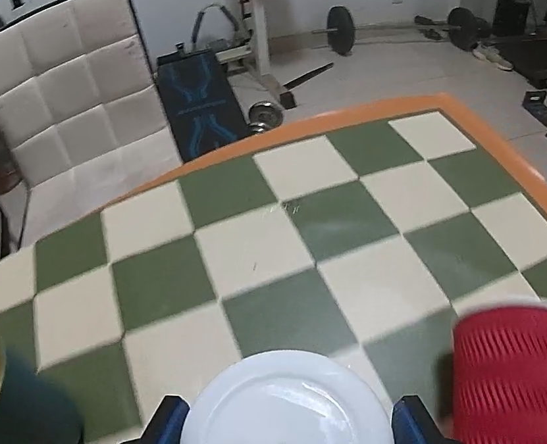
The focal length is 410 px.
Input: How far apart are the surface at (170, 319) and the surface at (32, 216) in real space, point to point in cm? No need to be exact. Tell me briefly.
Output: Straight line: 73 cm.
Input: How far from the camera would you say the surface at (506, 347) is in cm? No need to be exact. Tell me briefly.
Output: Looks like 18 cm.
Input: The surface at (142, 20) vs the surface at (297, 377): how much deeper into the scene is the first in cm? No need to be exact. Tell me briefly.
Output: By about 161 cm.
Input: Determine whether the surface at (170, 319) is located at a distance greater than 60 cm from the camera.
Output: No
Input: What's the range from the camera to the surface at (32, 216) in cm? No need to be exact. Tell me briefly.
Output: The depth is 83 cm.
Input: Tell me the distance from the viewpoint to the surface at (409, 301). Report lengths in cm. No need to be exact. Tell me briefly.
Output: About 28 cm.
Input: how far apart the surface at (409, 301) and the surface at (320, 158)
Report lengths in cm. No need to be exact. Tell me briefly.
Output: Around 18 cm.
